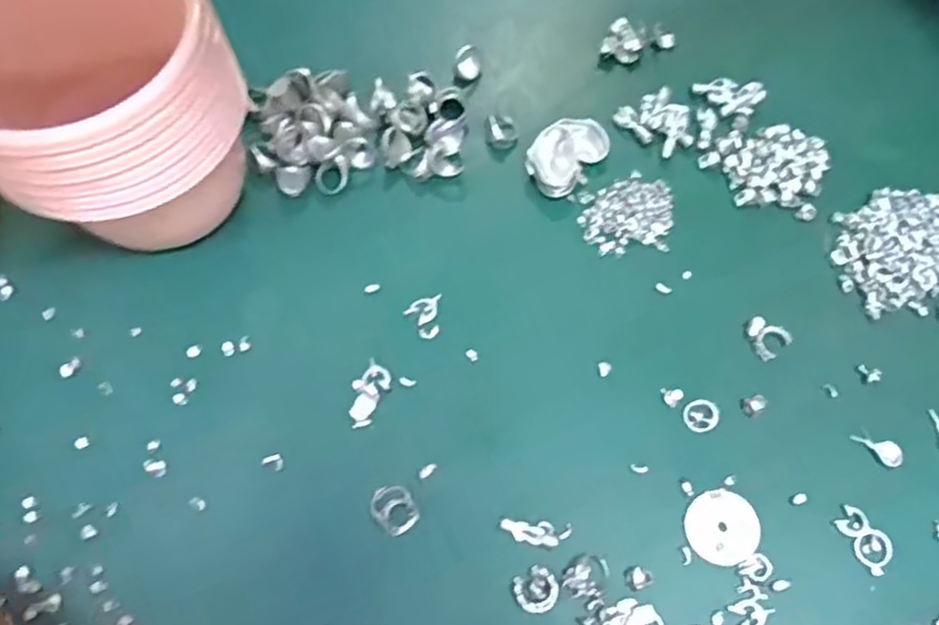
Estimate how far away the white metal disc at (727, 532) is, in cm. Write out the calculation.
Endpoints: (722, 488), (722, 567)
Actual size: about 4.7 cm
Size in the image = 567 - 488 = 79 px
Focal length: about 700 px
Distance from the camera = focal length * actual size / size in the image = 700 * 4.7 / 79 = 41.6 cm
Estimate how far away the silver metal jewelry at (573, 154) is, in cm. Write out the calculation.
Endpoints: (537, 190), (602, 125)
Actual size: about 6.6 cm
Size in the image = sqrt((602 - 537)^2 + (190 - 125)^2) = 92 px
Distance from the camera = focal length * actual size / size in the image = 700 * 6.6 / 92 = 50.2 cm
